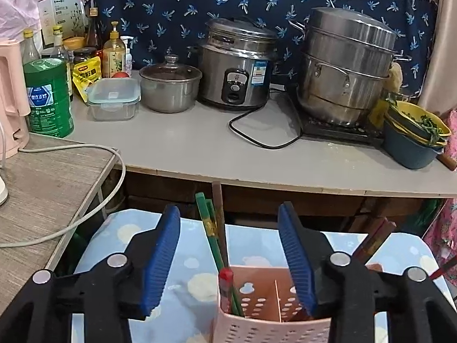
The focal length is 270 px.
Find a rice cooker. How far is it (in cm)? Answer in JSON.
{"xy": [238, 52], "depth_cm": 72.7}
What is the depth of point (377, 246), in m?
0.22
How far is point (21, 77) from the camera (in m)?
0.38
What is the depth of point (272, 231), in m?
0.47
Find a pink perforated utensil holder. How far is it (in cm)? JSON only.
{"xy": [261, 336], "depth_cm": 21.4}
